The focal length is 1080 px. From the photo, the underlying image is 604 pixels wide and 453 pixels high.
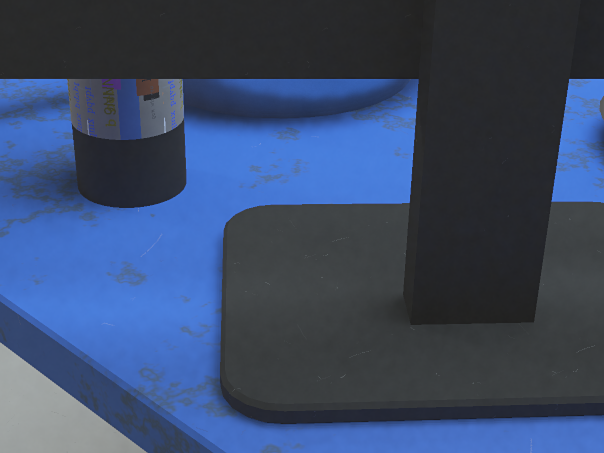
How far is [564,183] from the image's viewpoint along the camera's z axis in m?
0.61

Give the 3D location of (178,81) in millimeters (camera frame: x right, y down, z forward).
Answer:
(-65, -76, 568)

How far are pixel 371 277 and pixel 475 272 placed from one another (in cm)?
6.2

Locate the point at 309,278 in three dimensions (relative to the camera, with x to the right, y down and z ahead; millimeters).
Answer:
(4, 24, 501)

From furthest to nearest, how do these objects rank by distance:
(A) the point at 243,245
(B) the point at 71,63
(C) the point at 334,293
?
1. (A) the point at 243,245
2. (C) the point at 334,293
3. (B) the point at 71,63

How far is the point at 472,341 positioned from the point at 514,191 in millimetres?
68

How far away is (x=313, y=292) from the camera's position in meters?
0.49

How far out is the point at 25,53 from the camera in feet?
1.41

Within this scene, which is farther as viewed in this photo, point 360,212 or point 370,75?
point 360,212

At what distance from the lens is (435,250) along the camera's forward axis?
451 millimetres

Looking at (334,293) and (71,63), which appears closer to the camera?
(71,63)

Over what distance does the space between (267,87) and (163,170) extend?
11.5 cm

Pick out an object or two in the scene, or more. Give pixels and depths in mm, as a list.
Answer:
- monitor [473, 178]: 435 mm

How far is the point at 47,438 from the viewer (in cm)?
162.1

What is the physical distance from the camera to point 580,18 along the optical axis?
432mm

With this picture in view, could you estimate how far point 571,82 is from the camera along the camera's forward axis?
75.4 cm

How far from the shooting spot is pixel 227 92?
2.210 ft

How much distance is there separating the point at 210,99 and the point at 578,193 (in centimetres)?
23.8
